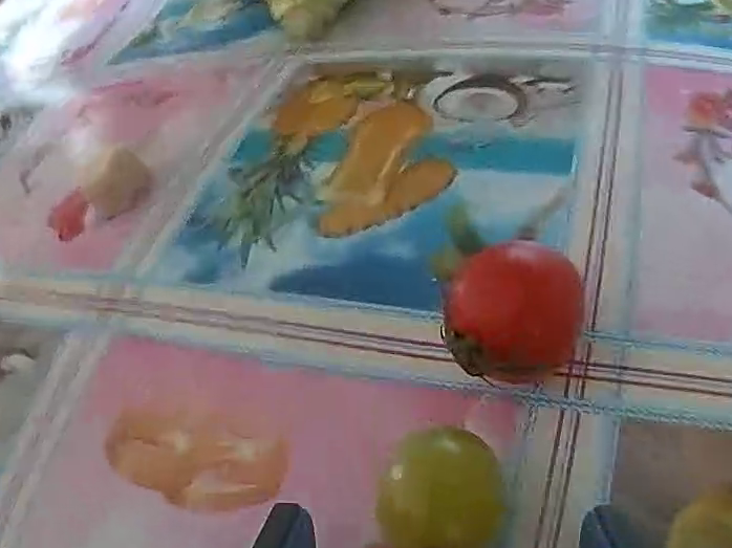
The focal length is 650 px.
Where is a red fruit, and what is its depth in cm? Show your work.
Location: (514, 310)
Endpoints: (513, 239), (513, 381)
Span in pixels = 381 - 239 = 142 px
Real span ≈ 3.1 cm
Distance = focal length * real span / span in pixels = 650 * 3.1 / 142 = 14.2 cm
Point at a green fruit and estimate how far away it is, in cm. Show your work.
Location: (443, 509)
Endpoints: (377, 496), (506, 496)
Span in pixels = 506 - 377 = 129 px
Real span ≈ 2.4 cm
Distance = focal length * real span / span in pixels = 650 * 2.4 / 129 = 12.1 cm
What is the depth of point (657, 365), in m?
0.145
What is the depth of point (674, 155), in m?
0.185
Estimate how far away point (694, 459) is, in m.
0.130
